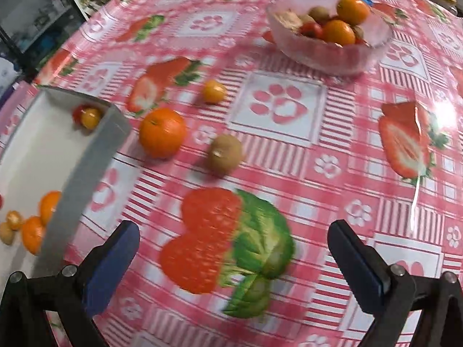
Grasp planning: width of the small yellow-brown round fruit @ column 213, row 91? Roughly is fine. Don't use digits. Twenty-one millimetres
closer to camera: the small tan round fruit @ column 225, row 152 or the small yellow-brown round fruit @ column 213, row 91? The small tan round fruit
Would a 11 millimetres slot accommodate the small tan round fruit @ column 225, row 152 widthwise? No
